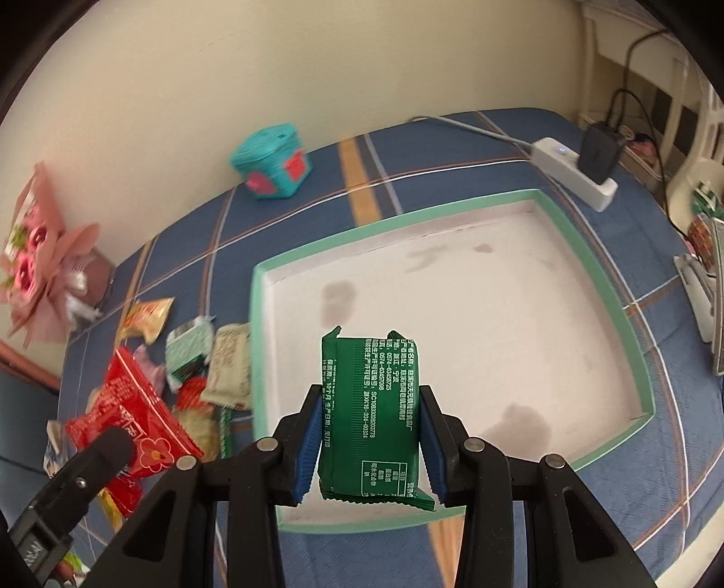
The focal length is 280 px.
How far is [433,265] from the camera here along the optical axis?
0.236 m

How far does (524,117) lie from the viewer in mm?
324

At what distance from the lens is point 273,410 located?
207 millimetres

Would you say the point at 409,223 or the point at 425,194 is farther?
the point at 425,194

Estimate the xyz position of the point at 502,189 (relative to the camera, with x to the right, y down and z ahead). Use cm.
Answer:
(14.9, -14.2, 25.7)

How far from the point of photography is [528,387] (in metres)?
0.173

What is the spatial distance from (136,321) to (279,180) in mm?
259

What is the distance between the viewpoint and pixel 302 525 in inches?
5.96

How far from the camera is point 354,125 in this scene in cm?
36.2

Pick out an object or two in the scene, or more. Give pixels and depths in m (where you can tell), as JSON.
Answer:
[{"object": "red packet", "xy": [131, 421]}, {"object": "black plug", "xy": [600, 153]}, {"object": "pink paper bouquet", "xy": [41, 263]}, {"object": "teal box", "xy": [272, 161], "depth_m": 0.282}, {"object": "green snack packet", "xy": [373, 416], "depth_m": 0.107}]

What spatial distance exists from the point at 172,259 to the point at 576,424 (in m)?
0.533

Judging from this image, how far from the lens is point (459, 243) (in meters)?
0.240

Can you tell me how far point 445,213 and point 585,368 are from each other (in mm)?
181

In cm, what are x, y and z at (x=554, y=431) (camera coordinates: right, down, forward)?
(13.4, 8.1, 15.5)

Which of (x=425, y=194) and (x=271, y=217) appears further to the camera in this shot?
(x=271, y=217)

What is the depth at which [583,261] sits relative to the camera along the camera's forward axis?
18.4 centimetres

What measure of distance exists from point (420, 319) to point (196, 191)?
1.453ft

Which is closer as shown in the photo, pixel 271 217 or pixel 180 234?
pixel 271 217
